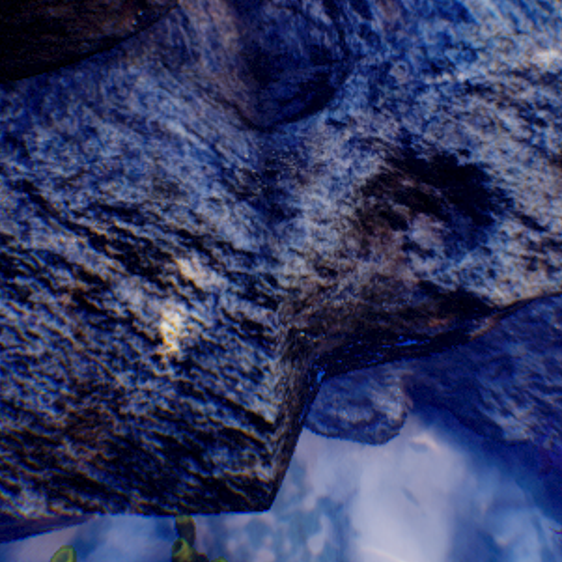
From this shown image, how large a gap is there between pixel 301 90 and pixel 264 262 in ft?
2.60

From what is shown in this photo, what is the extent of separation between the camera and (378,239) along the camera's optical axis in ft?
7.33

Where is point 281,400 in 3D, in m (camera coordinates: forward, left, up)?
(2.16, -0.02, -0.38)

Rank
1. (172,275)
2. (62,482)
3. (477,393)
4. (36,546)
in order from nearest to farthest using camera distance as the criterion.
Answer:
(172,275) < (62,482) < (36,546) < (477,393)

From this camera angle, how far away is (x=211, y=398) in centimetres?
209

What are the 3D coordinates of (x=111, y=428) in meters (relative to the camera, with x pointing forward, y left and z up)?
(2.12, 0.53, -0.45)

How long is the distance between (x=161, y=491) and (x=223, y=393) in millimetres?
401

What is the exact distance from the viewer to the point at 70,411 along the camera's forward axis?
2.10 m

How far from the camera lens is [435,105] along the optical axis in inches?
87.5

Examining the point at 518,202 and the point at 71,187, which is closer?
the point at 71,187

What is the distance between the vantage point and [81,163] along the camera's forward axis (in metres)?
2.05

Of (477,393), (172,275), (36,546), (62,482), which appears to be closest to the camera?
(172,275)

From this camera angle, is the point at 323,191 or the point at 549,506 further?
the point at 549,506

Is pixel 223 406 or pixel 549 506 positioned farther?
pixel 549 506

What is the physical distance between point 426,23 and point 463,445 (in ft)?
10.1

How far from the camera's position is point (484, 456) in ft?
14.0

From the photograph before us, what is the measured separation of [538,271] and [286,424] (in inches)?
45.0

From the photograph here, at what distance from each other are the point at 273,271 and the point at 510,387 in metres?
2.71

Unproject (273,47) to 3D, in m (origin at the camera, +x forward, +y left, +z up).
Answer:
(2.44, 0.03, 1.00)

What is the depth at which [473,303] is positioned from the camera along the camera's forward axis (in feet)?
7.76

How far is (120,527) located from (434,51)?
10.9 feet

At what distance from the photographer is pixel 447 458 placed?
426cm

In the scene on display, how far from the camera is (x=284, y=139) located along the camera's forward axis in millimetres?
2247
